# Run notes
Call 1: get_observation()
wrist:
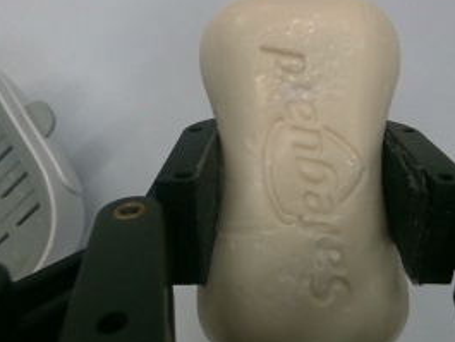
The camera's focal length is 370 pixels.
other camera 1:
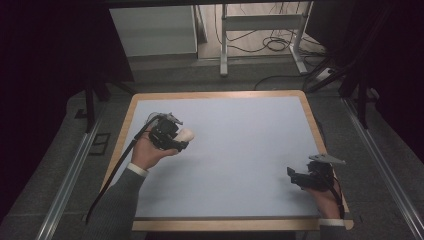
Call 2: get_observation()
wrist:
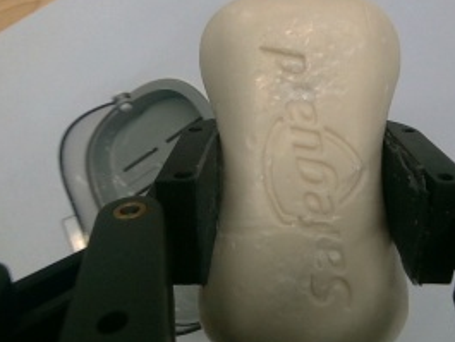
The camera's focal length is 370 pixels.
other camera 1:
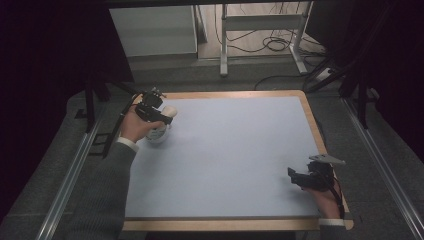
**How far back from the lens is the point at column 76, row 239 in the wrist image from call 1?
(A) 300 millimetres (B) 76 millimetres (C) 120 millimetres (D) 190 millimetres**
D

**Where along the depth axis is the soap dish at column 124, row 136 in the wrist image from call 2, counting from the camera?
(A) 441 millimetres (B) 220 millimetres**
B

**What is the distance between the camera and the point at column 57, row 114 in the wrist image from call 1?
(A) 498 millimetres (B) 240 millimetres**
B

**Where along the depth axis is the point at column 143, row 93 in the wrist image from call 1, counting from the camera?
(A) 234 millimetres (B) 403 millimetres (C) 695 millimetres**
A

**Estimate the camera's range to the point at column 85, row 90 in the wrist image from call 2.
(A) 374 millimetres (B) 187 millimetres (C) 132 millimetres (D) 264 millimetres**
D

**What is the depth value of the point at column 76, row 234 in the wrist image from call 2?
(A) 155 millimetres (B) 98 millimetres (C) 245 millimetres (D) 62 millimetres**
C

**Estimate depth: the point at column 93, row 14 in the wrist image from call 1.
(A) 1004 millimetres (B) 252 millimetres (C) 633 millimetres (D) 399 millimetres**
B

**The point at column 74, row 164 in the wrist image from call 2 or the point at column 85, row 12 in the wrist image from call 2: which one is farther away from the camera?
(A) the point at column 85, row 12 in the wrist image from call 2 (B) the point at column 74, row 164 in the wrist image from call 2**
A

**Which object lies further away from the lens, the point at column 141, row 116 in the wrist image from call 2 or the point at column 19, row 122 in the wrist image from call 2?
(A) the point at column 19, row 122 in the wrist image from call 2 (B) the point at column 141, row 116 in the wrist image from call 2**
A

